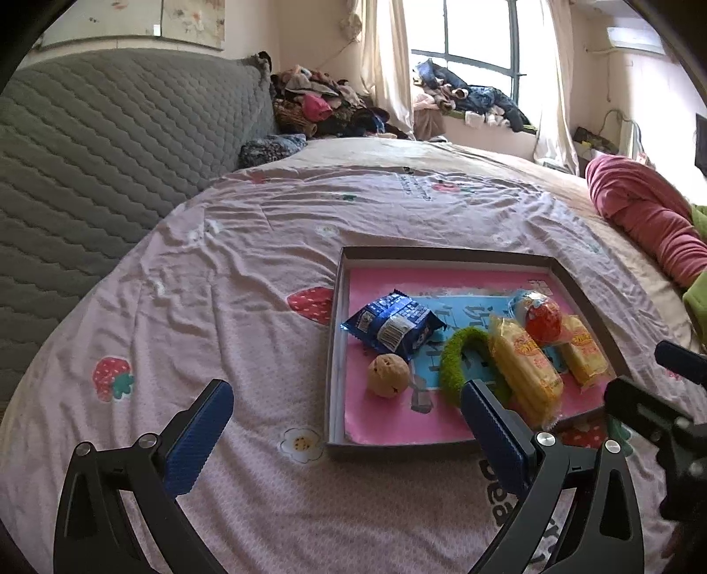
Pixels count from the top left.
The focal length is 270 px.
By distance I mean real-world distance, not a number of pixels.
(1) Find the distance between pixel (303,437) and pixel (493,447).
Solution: approx 14.7 centimetres
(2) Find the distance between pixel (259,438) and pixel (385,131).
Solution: approx 209.5 centimetres
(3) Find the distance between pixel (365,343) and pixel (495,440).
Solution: approx 17.3 centimetres
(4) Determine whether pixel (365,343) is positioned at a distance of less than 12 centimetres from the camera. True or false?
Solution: False
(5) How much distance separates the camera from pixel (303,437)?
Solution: 18.6 centimetres.
